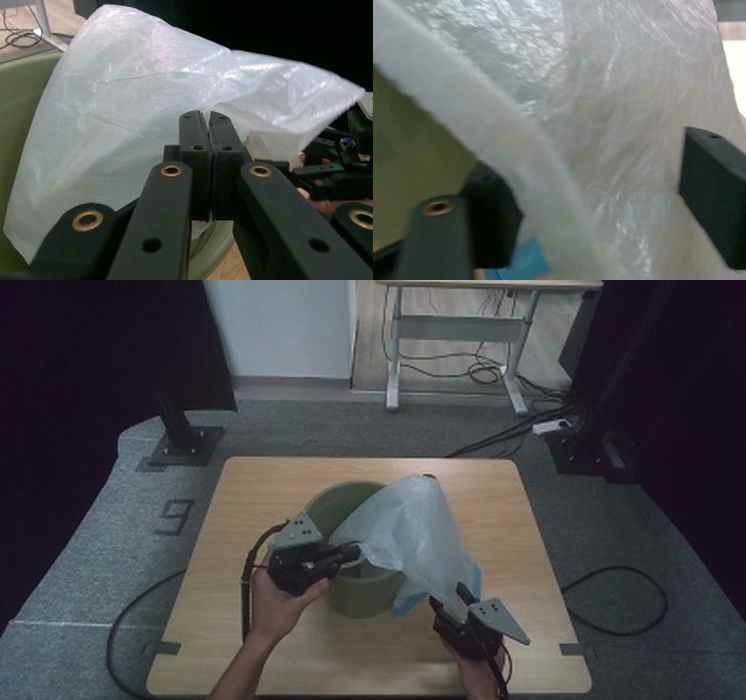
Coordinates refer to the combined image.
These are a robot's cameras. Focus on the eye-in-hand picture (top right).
So how far away from us is point (486, 198) in this picture?
(1) 11.9 centimeters
(2) 7.7 centimeters
(2)
Note to self: check how much farther point (728, 17) is from the camera than point (488, 255).
(1) 154.4 centimeters
(2) 284.1 centimeters
(3) 83.9 centimeters
(4) 45.6 centimeters
(1)
Could you estimate how far point (736, 179) is from the camera?
(1) 12.5 centimeters
(2) 7.5 centimeters
(2)
Of point (722, 26) and point (738, 259), which is a longer way from the camera?
(1) point (722, 26)
(2) point (738, 259)
(1)
the depth at point (502, 249)?
(1) 5.1 centimeters
(2) 1.9 centimeters
(3) 8.3 centimeters
(4) 3.1 centimeters
(3)
